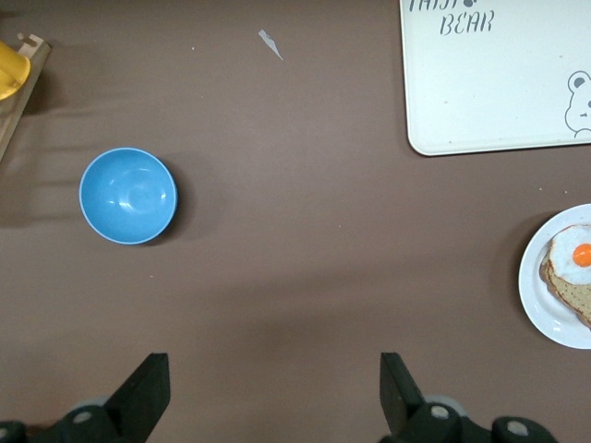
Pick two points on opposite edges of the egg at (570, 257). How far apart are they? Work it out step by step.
Actual size ≈ 8.5 cm
Opposite edges: (570, 226), (570, 282)
Size in the image = 282 − 226 = 56 px
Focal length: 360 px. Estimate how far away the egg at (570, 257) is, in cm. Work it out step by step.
Depth = focal length × actual size ÷ size in the image = 360 × 8.5 ÷ 56 = 54.6 cm
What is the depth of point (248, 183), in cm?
54.6
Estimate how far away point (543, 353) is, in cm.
56.9
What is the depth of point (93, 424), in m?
0.10
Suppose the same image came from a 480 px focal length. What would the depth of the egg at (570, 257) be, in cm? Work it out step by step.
Depth = focal length × actual size ÷ size in the image = 480 × 8.5 ÷ 56 = 72.9 cm
